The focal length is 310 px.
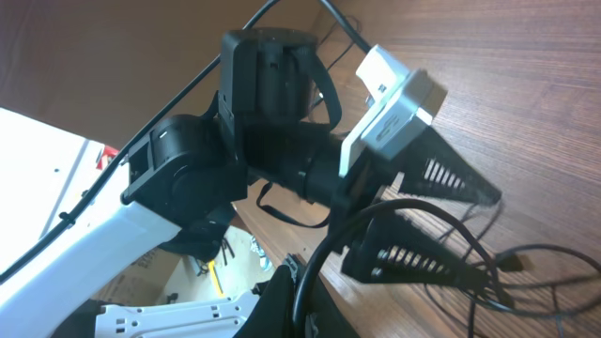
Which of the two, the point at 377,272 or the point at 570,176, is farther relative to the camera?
the point at 570,176

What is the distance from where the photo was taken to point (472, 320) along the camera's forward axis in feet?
1.243

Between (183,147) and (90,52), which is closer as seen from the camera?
(183,147)

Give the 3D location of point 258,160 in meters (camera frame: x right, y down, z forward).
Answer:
(-0.032, -0.007, 0.249)

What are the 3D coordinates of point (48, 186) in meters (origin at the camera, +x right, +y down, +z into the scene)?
(-1.663, 0.121, 2.013)

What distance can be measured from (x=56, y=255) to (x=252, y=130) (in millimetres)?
169

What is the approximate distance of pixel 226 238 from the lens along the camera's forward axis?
2218 mm

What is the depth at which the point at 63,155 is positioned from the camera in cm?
199.2

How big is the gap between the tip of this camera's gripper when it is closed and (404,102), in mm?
113

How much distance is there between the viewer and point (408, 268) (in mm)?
197

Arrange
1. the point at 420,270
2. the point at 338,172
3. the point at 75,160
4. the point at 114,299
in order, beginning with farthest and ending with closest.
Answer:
the point at 114,299 → the point at 75,160 → the point at 338,172 → the point at 420,270

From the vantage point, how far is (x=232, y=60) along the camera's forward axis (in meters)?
0.205

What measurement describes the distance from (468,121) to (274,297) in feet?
1.595

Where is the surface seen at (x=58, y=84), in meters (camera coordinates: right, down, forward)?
(-0.530, -0.185, 0.669)

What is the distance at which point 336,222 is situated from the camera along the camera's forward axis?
0.661ft

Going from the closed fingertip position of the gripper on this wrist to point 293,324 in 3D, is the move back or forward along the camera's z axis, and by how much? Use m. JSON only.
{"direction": "back", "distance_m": 0.025}

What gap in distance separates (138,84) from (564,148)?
82.0 centimetres

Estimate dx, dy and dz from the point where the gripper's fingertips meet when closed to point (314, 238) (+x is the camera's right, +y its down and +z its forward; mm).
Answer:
(34, 107, 515)

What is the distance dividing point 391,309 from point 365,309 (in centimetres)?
4.5

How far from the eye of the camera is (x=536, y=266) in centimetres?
35.2

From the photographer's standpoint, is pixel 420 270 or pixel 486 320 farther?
pixel 486 320

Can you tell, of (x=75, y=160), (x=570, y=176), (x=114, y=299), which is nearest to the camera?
(x=570, y=176)

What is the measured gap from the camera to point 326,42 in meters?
0.795

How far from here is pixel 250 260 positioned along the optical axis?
1948 millimetres

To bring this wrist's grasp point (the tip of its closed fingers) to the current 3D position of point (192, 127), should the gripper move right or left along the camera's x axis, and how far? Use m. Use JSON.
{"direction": "left", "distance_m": 0.079}

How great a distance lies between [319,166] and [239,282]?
6.296 ft

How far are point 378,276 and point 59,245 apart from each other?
9.05 inches
